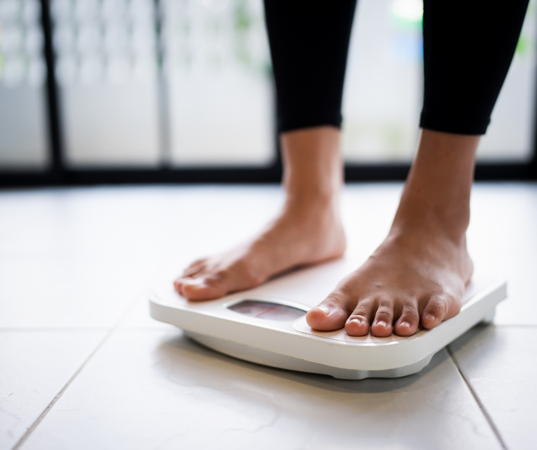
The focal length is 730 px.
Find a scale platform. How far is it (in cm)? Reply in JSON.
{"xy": [303, 346], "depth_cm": 73.0}
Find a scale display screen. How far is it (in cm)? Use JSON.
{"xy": [267, 310], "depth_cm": 81.9}
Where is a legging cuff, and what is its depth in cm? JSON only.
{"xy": [454, 124], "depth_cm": 82.5}
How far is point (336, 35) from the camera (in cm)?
98.7
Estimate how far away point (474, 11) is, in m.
0.794
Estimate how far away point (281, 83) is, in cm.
102.1
